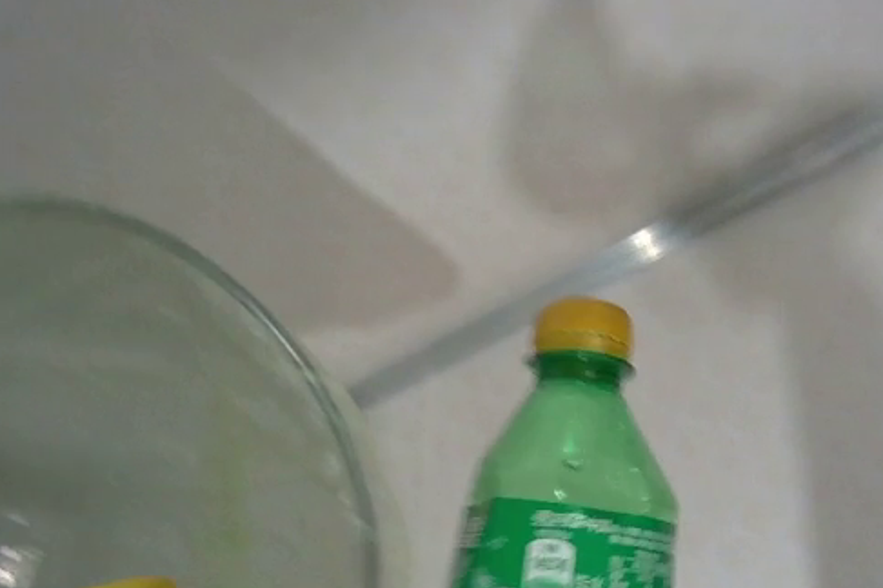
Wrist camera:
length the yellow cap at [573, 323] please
Best guess, 2.9 centimetres.

